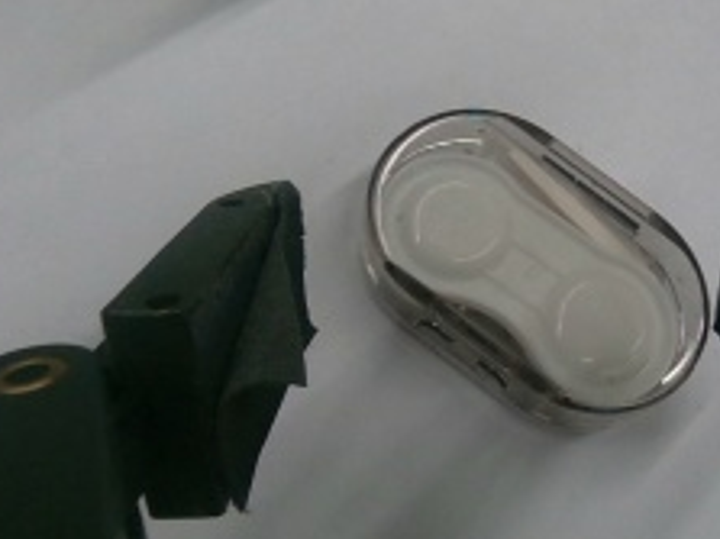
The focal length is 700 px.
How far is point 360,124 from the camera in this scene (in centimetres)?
23.3

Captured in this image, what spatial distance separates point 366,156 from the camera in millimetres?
229

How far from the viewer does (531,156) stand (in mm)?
201

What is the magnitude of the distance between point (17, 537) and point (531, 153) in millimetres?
171

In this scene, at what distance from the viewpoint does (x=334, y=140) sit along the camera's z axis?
0.230m

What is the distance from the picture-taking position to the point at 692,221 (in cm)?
23.5

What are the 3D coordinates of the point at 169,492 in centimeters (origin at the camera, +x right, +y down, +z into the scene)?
(-2.2, 2.6, 8.6)

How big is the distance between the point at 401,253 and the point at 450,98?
7.6cm

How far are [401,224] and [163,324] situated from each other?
0.393 feet

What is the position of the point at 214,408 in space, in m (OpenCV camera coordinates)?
(-0.016, 0.016, 0.085)

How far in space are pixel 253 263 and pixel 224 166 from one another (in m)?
0.133

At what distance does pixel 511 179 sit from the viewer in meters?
0.201

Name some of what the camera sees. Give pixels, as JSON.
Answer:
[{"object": "case", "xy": [531, 266]}]

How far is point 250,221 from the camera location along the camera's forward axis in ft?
0.330

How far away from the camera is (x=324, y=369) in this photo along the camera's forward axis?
7.88 inches
